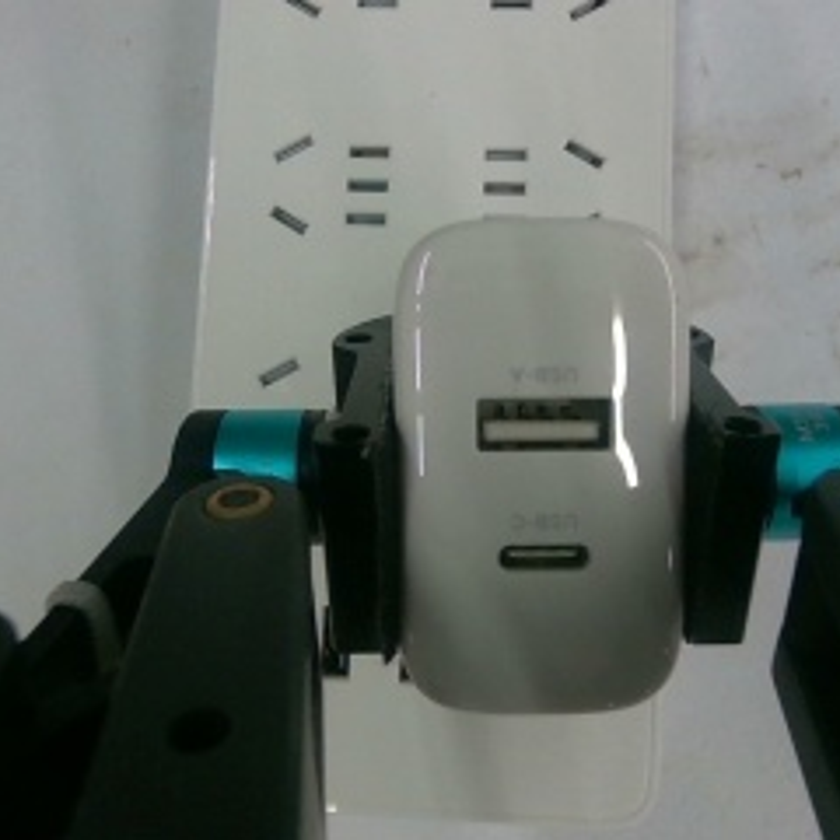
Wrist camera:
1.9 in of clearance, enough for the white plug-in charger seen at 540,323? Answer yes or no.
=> yes
